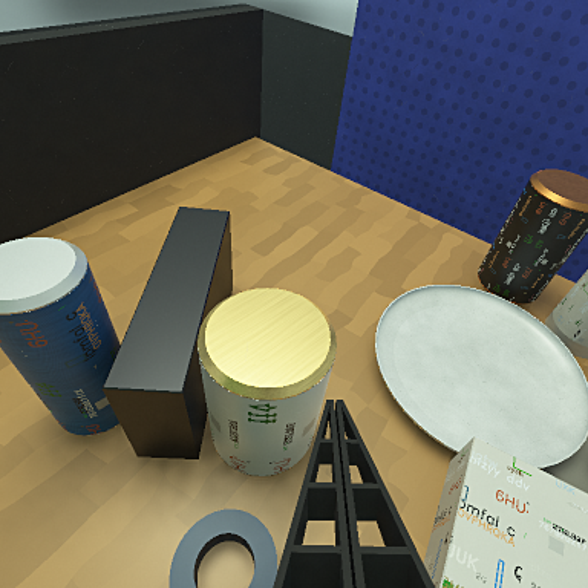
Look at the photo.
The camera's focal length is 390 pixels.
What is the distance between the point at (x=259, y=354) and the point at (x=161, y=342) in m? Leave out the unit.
0.06
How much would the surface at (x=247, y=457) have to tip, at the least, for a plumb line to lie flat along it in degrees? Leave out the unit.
0
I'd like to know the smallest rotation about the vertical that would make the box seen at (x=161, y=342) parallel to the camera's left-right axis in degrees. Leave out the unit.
88
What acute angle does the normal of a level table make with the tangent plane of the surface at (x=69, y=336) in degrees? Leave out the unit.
0
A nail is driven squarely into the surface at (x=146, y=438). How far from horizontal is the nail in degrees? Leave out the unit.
0
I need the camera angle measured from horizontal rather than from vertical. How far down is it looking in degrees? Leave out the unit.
46
